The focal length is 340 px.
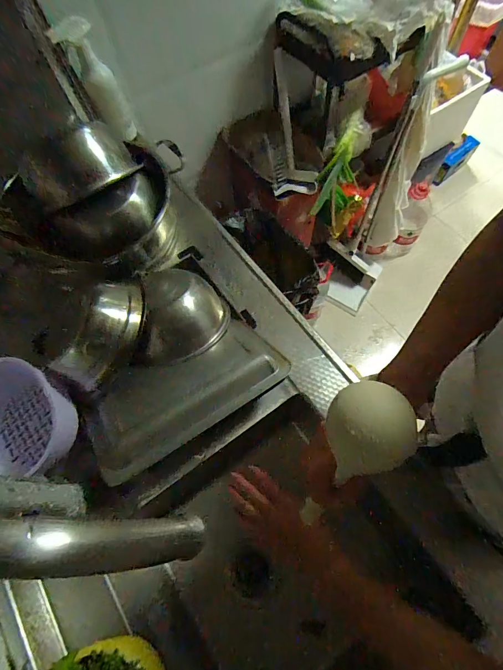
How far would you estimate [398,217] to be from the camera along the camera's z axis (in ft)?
4.50

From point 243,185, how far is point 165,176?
470 mm

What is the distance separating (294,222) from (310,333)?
25.85 inches

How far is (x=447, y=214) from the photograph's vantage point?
5.970ft

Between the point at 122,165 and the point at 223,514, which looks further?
the point at 122,165

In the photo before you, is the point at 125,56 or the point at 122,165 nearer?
the point at 122,165

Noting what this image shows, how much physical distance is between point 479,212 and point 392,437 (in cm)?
194.0

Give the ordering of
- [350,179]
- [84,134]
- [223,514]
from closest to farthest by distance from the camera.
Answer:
[223,514]
[84,134]
[350,179]

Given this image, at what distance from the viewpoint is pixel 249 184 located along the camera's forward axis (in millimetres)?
1105

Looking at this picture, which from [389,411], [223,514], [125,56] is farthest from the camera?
[125,56]

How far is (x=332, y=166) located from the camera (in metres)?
0.95

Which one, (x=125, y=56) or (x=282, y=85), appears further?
(x=282, y=85)

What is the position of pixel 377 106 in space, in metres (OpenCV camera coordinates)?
(0.426, -0.774, 1.146)

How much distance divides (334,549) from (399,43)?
3.733 ft

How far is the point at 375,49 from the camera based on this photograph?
831mm

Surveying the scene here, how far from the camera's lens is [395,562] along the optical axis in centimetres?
49.8

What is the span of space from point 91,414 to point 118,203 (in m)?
0.40

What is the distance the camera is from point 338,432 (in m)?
0.28

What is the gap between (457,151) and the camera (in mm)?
1725

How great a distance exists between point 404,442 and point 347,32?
3.233 feet

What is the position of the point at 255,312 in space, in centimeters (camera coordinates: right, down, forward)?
(0.8, -4.1, 62.7)

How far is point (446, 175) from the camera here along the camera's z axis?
1.77 m

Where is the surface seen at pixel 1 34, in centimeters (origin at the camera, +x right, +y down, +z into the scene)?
(-44.2, -53.2, 59.9)
